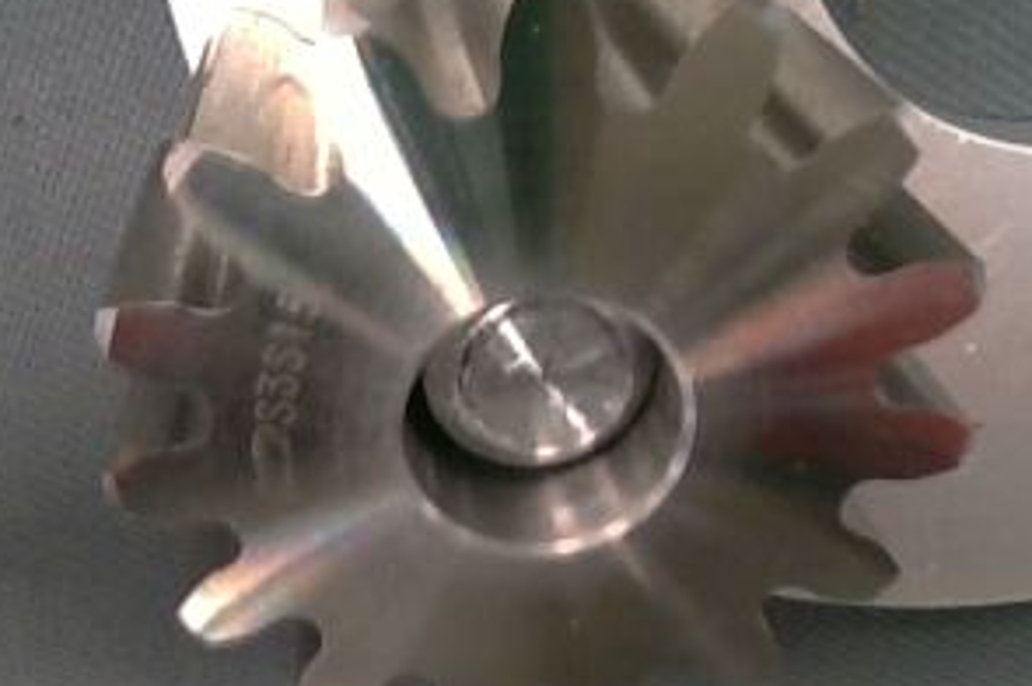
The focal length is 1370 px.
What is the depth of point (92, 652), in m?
0.13
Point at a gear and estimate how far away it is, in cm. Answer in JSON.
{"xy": [522, 302], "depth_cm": 7.5}
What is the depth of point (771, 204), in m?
0.07
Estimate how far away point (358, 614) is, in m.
0.09
